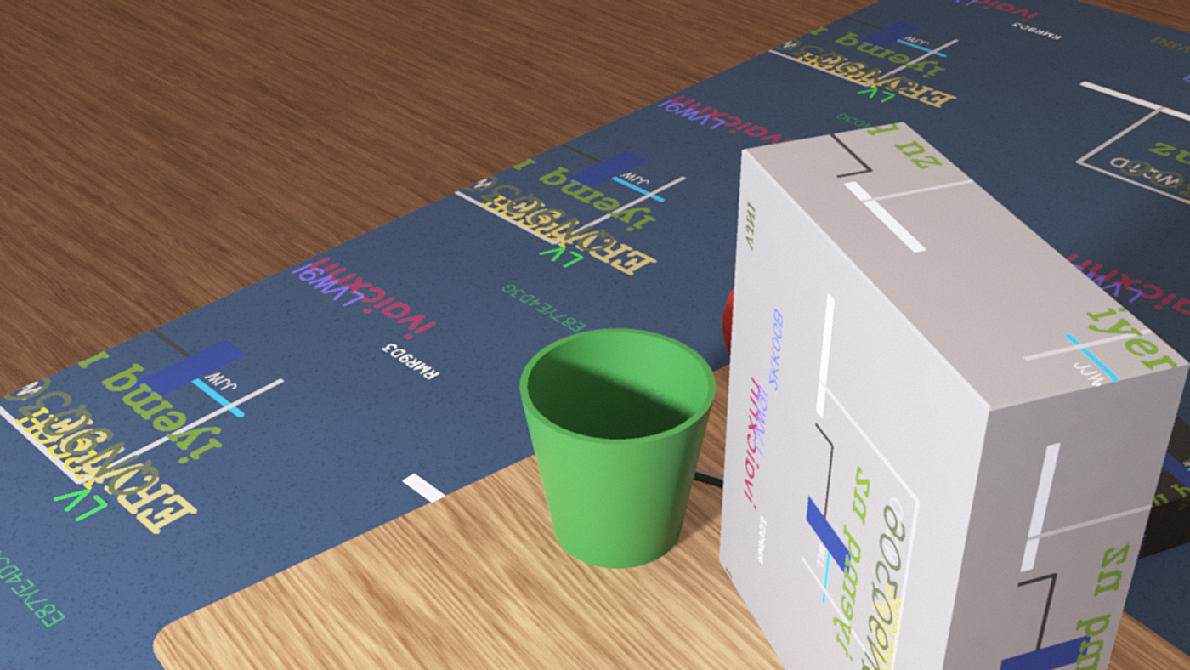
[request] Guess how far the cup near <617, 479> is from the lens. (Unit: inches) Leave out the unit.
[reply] 22.7
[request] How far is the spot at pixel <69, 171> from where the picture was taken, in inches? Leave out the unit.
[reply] 93.0
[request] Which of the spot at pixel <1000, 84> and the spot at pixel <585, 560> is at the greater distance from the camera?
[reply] spot at pixel <1000, 84>
